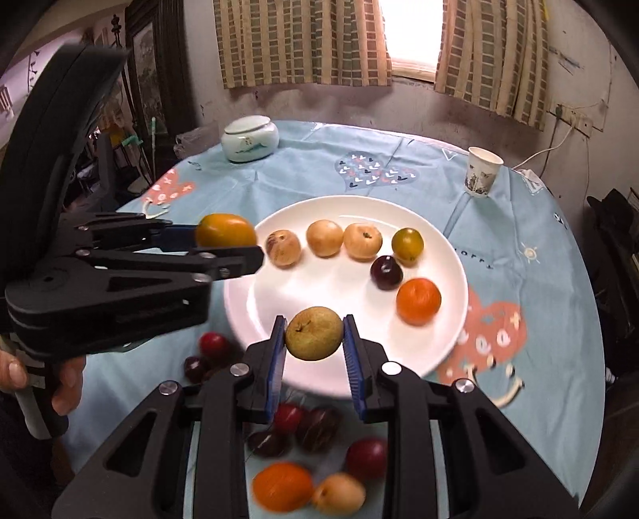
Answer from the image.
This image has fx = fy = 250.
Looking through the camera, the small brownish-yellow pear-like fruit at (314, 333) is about 10 centimeters away.
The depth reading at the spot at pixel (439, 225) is 33 centimeters.
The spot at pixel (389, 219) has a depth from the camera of 31 centimeters.
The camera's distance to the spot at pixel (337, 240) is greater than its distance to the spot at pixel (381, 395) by 21 centimeters.
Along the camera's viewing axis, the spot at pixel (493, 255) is 28 centimeters out.
